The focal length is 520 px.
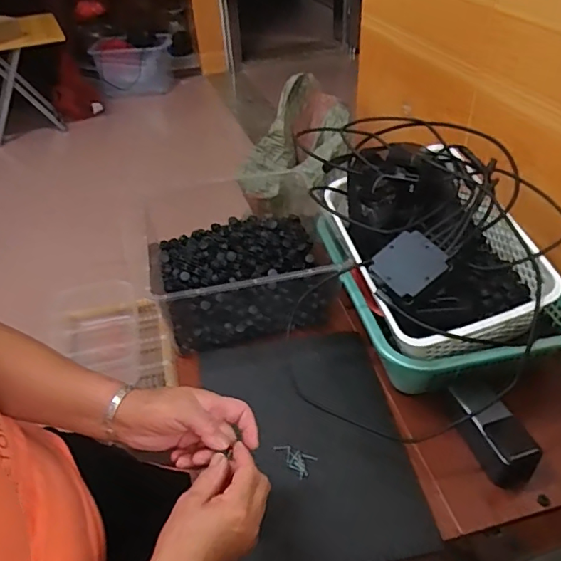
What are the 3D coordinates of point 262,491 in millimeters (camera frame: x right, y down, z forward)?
(-17, 194, 477)

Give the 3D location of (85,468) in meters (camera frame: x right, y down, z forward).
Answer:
(-0.240, 0.232, 0.639)

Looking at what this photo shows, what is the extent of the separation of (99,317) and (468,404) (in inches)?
33.50

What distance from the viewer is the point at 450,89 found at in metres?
0.928

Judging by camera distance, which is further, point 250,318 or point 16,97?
point 16,97

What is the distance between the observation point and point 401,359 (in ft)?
2.165

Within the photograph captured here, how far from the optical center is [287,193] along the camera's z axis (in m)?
1.057

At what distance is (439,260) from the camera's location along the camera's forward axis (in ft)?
2.043

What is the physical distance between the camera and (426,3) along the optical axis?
0.915 meters

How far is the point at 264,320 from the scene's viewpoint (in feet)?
2.599

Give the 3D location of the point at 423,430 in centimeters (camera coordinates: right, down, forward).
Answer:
(18.7, 19.6, 67.8)

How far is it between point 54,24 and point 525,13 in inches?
94.06

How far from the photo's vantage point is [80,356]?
109.3 cm

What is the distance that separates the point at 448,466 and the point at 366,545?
0.471 feet

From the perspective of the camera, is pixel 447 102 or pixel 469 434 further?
pixel 447 102

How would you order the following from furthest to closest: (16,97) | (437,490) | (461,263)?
(16,97)
(461,263)
(437,490)

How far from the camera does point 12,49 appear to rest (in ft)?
7.529

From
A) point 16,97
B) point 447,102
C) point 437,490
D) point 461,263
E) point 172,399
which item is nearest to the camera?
point 172,399

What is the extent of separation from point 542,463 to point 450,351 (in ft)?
0.565

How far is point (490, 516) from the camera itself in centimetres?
60.5

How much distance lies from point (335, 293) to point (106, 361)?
52.4 cm

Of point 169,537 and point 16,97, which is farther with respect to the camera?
point 16,97

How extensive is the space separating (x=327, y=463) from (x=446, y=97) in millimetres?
685
